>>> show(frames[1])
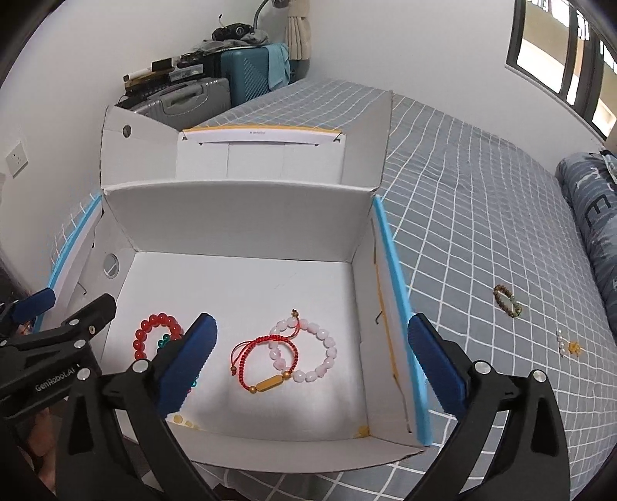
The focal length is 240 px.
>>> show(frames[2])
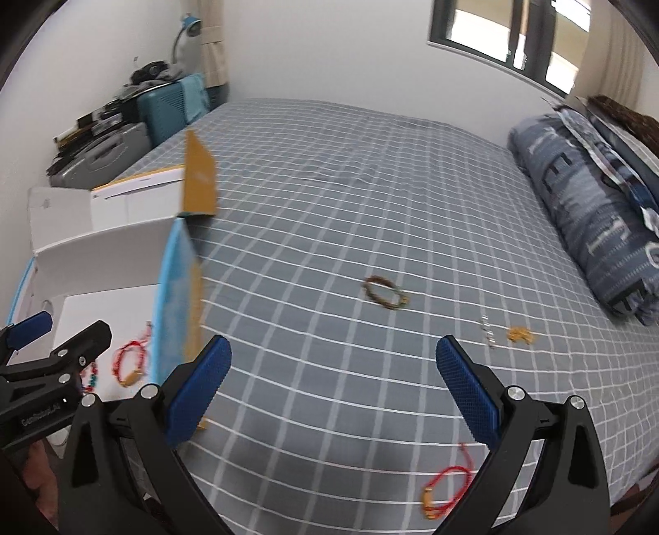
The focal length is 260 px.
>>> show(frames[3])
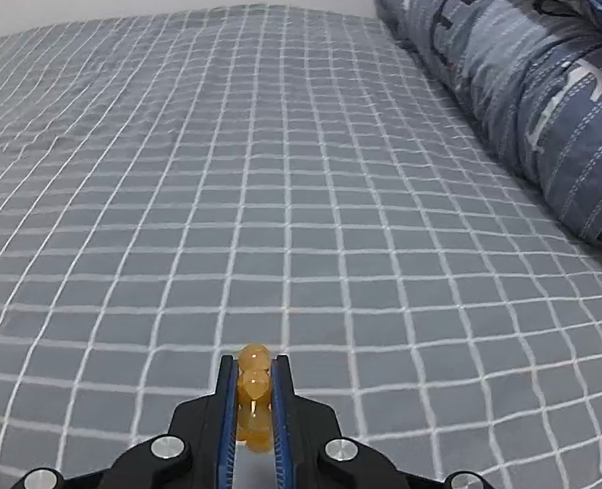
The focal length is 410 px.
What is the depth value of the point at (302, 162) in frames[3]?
Approx. 0.504 meters
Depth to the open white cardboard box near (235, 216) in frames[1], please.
Approx. 0.249 meters
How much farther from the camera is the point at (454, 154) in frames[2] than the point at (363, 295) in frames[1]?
0.523 meters
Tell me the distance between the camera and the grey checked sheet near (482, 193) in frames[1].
Approx. 0.529 meters
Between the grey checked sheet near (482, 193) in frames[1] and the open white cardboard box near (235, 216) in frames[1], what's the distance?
Approx. 0.633 meters
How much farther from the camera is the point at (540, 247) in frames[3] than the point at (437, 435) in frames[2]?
0.185 meters
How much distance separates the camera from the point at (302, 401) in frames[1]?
Approx. 0.201 meters
